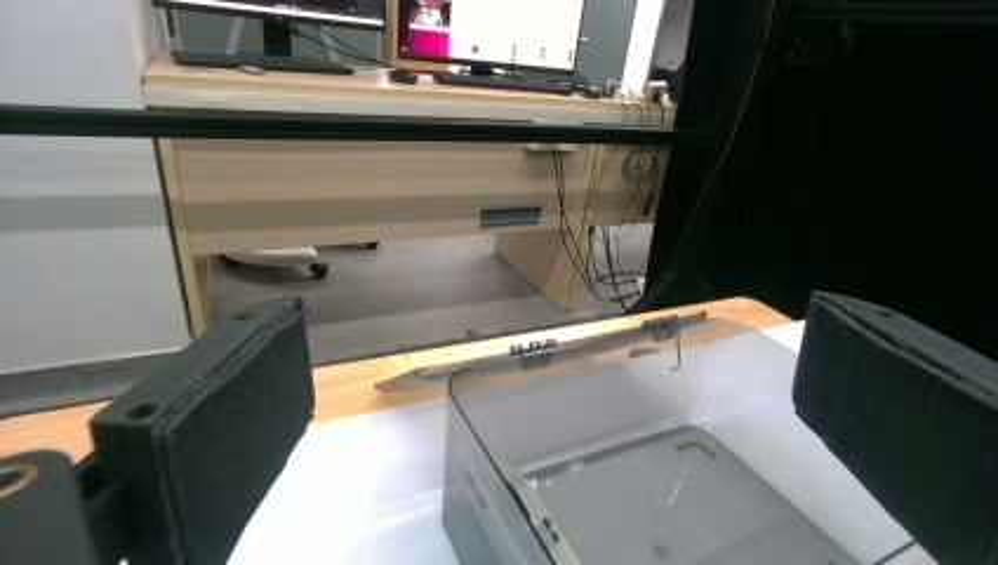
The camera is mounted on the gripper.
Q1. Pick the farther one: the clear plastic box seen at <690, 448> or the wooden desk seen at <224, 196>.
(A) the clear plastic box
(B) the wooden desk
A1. B

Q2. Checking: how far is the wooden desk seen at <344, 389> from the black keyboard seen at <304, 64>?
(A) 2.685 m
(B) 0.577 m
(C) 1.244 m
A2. C

